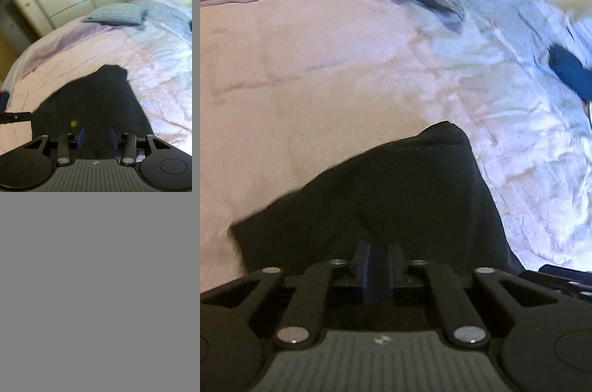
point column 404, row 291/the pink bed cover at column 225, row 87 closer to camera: Point column 404, row 291.
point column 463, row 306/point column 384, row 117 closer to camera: Point column 463, row 306.
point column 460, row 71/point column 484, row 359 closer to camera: Point column 484, row 359.
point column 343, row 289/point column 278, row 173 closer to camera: Point column 343, row 289.
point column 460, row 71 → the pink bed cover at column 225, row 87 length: 43.7 centimeters.
